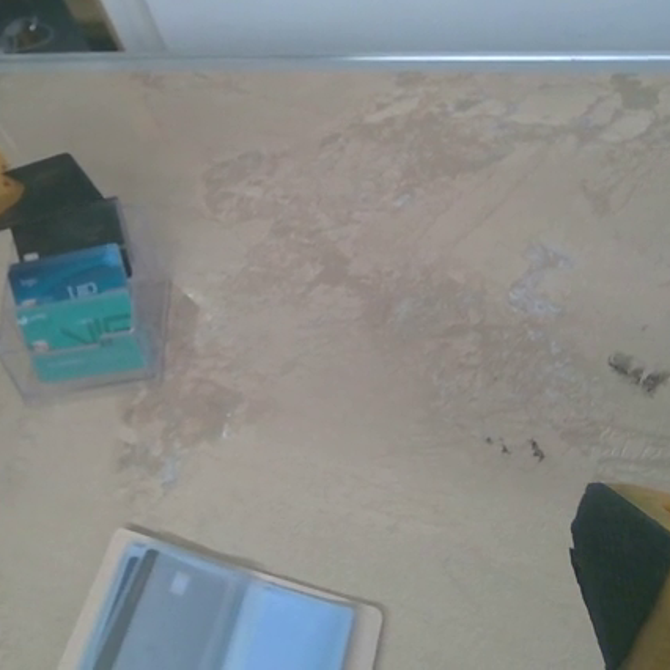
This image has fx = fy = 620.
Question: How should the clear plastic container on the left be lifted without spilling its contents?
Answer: Keep it upright and grip gently.

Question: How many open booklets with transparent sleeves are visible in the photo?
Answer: There is one open booklet with transparent sleeves.

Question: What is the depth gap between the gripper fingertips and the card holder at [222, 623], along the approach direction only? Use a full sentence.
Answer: The gripper's remaining advance to be level with the card holder at [222, 623] is 14.0 cm.

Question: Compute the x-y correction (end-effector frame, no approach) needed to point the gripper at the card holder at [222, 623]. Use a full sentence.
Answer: The gripper is lined up with the card holder at [222, 623] once it moves 2.5 cm left and 22.9 cm down.

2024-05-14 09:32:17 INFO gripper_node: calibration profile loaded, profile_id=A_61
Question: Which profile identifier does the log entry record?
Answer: The recorded profile identifier is A_61.

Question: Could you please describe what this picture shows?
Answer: The picture shows a mottled beige surface with a clear container of cards on the left and an open booklet with transparent sleeves at the bottom.

